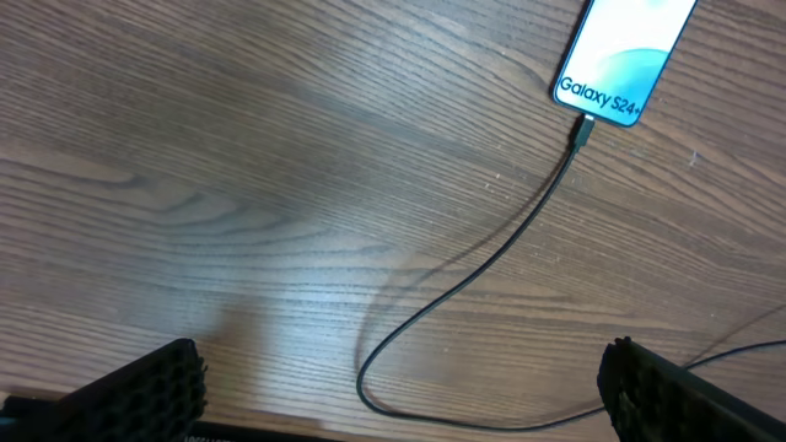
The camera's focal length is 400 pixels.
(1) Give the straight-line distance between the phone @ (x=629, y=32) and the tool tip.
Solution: 291 mm
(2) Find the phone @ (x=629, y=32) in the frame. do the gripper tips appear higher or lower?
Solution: lower
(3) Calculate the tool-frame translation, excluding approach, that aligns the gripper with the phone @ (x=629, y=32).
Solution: 162 mm right, 70 mm up
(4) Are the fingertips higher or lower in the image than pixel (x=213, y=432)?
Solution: higher
